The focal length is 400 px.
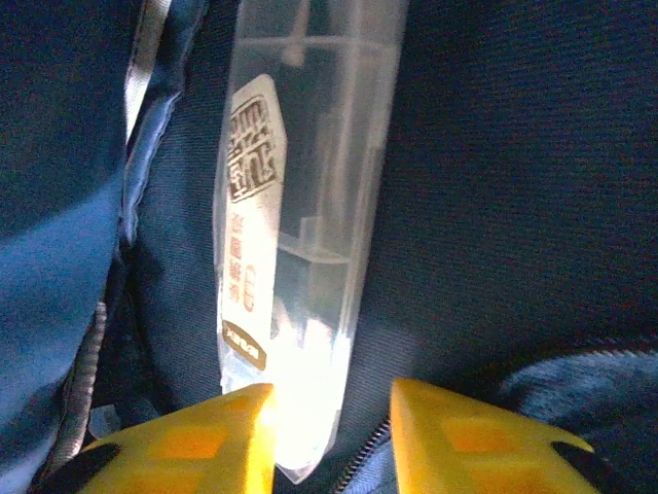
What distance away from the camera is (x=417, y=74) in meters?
0.08

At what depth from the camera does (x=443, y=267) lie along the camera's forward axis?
8.7 cm

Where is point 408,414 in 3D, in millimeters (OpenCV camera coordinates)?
(14, 31, 73)

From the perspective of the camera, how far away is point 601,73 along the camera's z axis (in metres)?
0.07

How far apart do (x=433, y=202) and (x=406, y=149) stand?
0.01m

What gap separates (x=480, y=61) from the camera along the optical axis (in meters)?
0.08

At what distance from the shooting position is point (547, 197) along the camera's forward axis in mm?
73

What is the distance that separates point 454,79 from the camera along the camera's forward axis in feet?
0.26

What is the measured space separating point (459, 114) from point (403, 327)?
48mm

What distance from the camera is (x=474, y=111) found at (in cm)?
7.8

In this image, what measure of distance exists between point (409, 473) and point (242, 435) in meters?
0.03

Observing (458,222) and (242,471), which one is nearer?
(242,471)

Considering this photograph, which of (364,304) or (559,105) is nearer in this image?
(559,105)

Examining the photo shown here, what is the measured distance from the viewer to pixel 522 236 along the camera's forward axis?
0.08 meters

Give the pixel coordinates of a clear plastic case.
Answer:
(299, 206)

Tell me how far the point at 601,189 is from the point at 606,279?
1.6 cm

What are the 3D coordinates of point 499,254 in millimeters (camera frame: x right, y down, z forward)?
(34, 1, 80)
